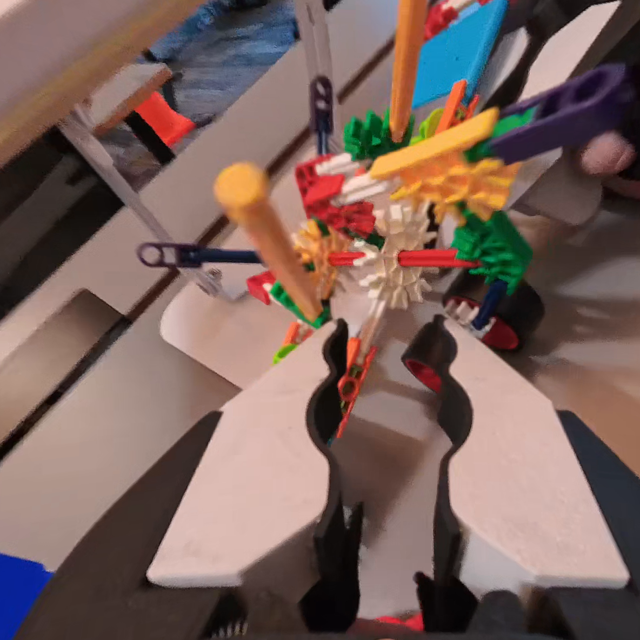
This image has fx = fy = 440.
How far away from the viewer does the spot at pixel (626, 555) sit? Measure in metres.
0.055
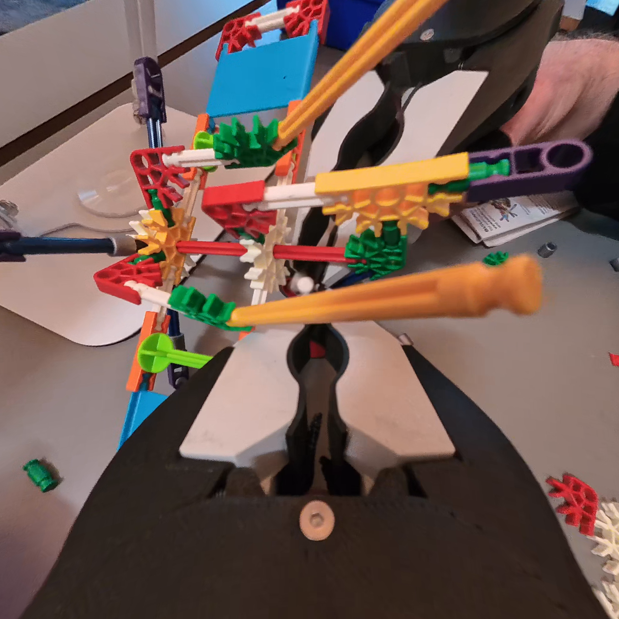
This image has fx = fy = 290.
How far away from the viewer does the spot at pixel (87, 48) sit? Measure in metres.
0.347
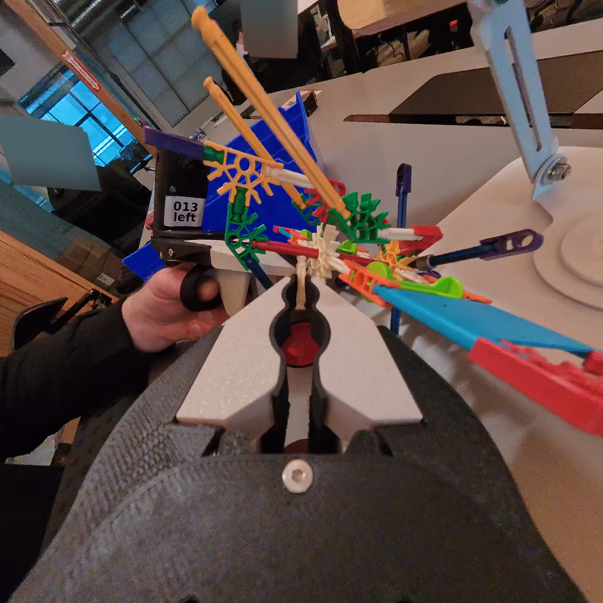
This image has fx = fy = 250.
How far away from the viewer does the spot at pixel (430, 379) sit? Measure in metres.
0.074
